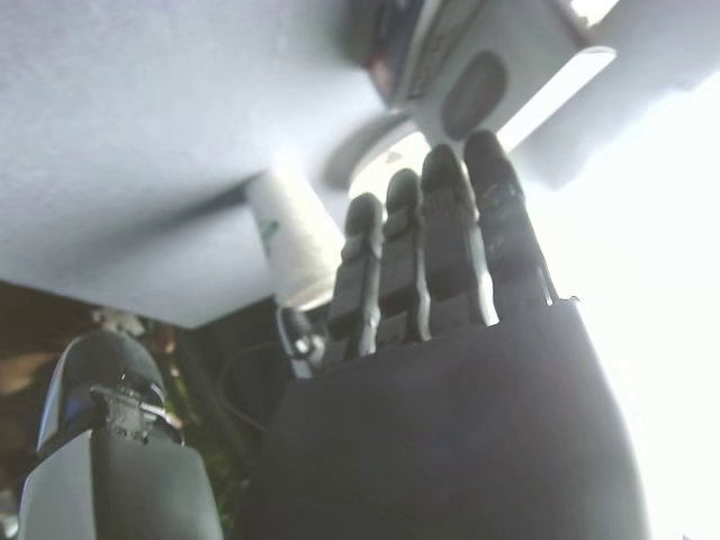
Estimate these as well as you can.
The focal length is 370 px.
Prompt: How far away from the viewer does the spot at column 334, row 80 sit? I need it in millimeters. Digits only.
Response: 278

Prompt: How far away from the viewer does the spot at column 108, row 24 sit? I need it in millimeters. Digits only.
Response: 167

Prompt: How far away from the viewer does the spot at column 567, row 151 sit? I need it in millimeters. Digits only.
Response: 514

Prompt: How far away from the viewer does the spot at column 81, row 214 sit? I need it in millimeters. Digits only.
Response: 285

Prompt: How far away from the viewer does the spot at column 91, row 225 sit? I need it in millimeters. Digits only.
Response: 305

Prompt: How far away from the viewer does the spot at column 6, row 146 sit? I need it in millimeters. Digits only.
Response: 199

